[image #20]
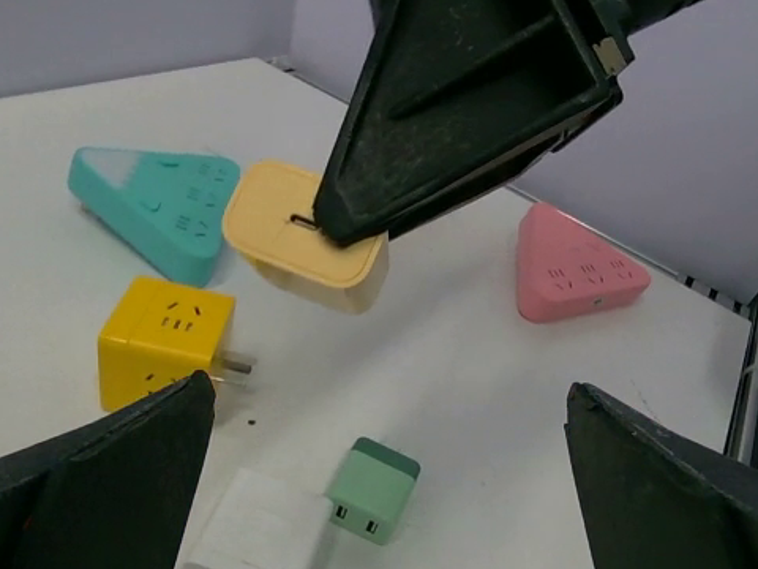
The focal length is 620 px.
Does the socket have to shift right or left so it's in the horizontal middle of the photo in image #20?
left

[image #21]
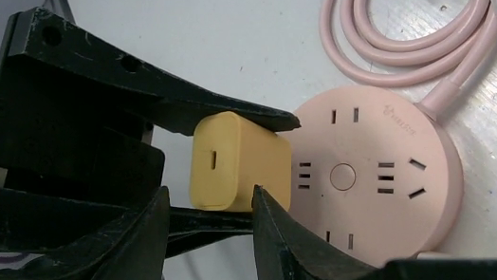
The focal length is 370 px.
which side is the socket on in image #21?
right

